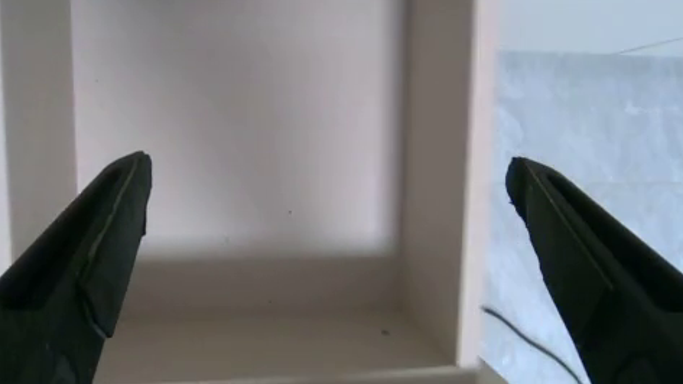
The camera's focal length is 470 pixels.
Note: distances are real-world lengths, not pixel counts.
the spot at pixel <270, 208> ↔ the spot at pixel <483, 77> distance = 217 mm.
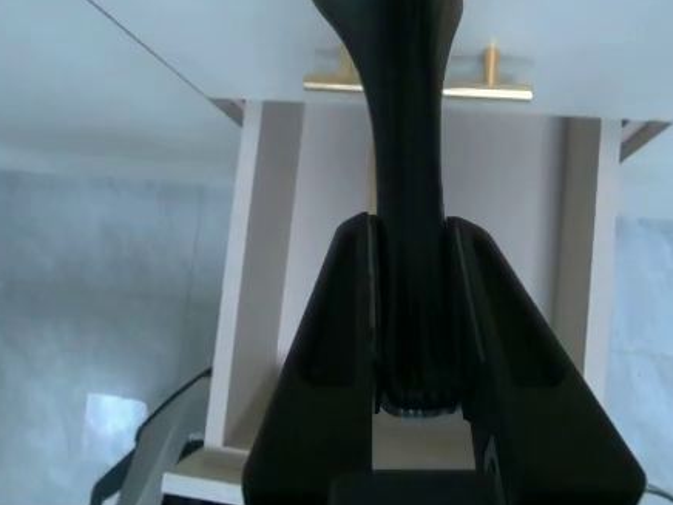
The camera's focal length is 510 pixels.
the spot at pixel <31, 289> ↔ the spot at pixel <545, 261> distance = 1042 mm.
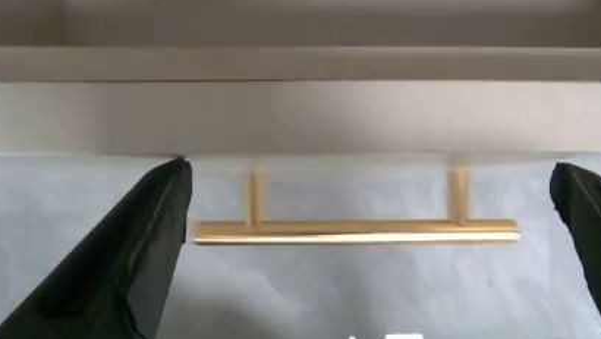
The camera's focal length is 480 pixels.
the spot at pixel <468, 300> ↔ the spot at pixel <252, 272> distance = 125 mm.
